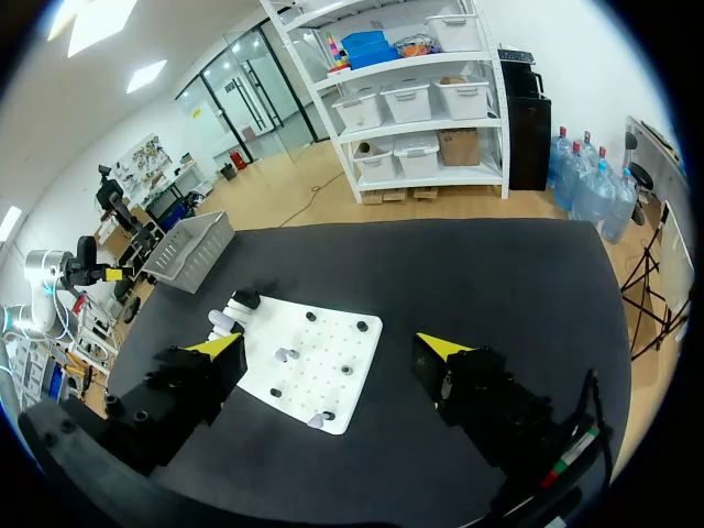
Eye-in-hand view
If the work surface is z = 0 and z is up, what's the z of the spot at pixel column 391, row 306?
0 millimetres.

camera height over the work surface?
271 millimetres.

